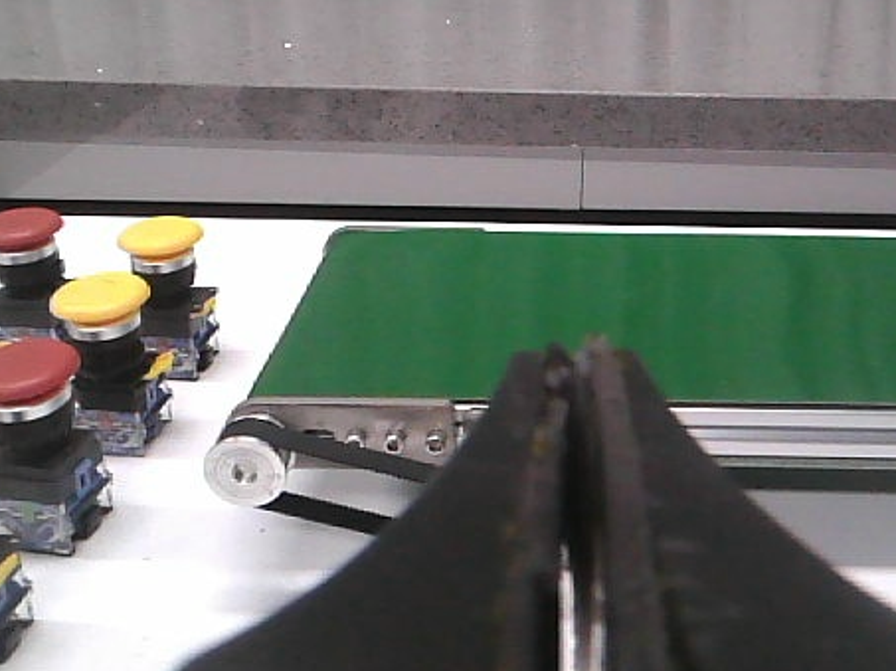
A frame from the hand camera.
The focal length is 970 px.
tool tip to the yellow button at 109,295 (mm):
355
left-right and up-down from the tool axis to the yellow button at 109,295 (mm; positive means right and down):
-190, 113
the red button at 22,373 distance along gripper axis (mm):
216
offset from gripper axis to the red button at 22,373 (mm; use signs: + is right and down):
-195, 113
